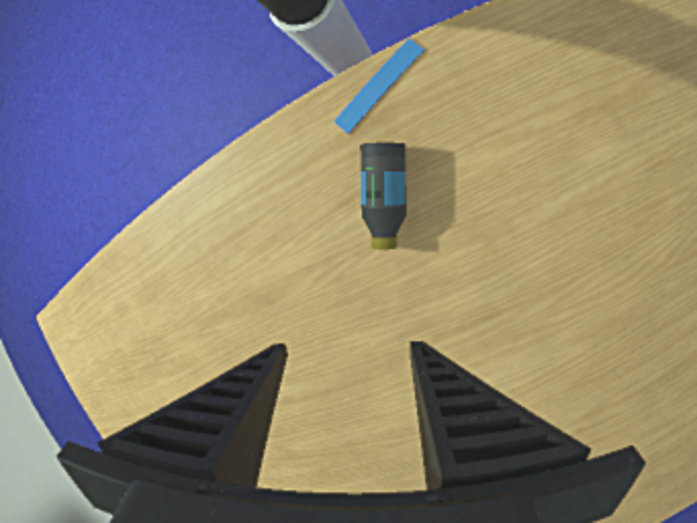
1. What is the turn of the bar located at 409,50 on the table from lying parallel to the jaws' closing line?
46°
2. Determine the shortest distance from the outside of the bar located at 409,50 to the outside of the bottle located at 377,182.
2.9 cm
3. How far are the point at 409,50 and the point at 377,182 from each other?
17.0 cm
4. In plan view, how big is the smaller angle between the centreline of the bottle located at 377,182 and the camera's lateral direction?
88°
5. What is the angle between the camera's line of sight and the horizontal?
70°
